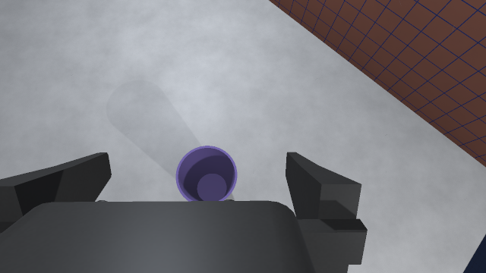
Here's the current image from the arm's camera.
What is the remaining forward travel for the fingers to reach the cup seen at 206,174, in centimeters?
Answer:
Close to 29.2cm.
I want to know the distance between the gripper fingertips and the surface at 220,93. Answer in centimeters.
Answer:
Around 39.5cm to the surface at 220,93.
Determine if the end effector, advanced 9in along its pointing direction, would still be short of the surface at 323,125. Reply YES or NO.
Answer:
YES.
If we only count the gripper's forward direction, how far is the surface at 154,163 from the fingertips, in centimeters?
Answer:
30.6cm ahead.
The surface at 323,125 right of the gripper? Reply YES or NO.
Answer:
YES.
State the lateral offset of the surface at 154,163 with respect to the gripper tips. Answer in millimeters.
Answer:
Something like 126mm left.
